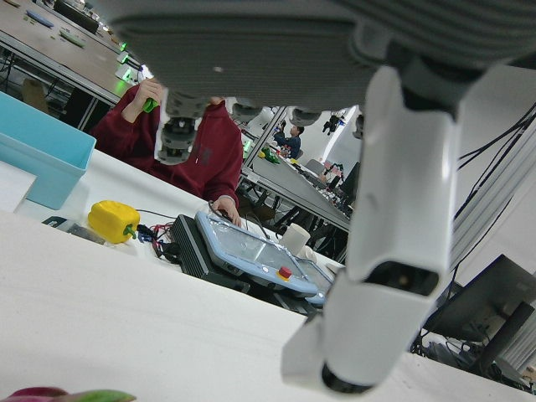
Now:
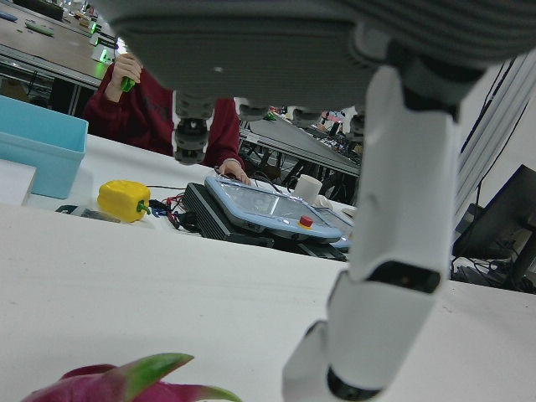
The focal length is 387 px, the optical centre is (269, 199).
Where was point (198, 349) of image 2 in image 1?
[150, 385]
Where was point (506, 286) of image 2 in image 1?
[473, 369]
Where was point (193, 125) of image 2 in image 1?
moved
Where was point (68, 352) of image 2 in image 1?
[24, 367]
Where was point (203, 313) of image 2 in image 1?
[163, 349]
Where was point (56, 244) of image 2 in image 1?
[38, 256]
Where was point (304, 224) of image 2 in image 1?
[283, 274]
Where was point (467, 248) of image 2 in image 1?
[440, 324]
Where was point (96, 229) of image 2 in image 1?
[79, 248]
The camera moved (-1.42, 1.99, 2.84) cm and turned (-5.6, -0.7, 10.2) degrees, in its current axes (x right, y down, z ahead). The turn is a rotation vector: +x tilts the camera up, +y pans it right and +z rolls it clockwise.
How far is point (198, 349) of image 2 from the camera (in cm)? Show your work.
In image 1: (150, 385)
Lens distortion: small
With the camera's turn undone = (150, 385) rotated by (5.6, 0.7, -10.2) degrees = (190, 357)
Disparity in x = 190 - 198 = -8 px, too small to triangulate
Estimated depth ~ 40.4 cm
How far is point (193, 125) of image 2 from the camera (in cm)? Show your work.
In image 1: it moved, so can't triangulate
Estimated depth ~ 17.3 cm
